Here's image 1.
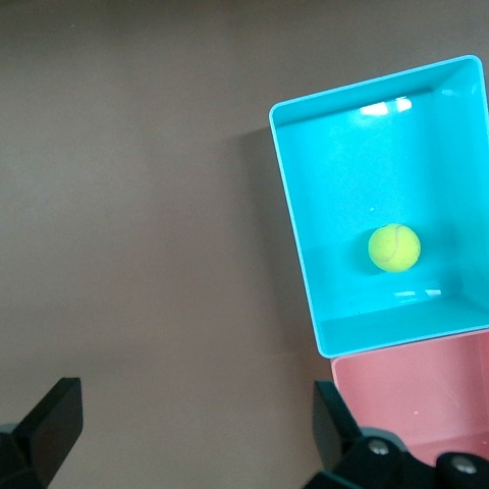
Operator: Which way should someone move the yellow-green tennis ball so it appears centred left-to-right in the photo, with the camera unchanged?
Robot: left
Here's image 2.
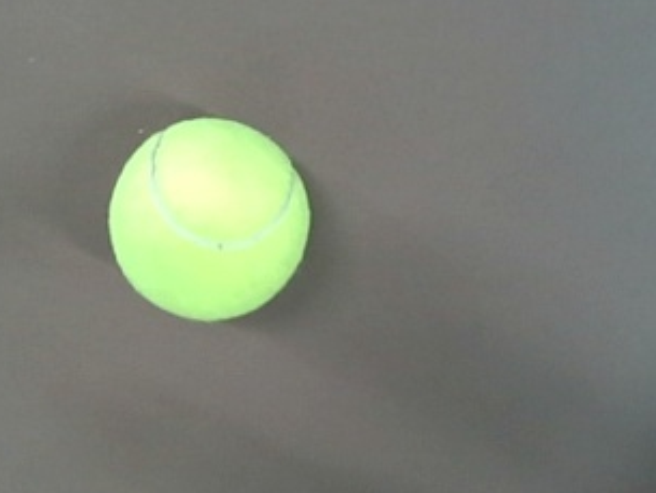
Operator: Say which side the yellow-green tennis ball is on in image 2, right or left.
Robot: left
